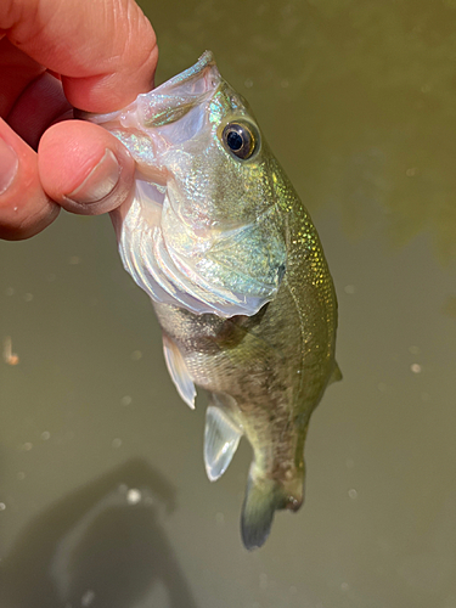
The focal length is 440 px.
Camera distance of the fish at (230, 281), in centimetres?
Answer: It's about 9.1 cm away.
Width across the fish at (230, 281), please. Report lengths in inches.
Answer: roughly 1.4 in
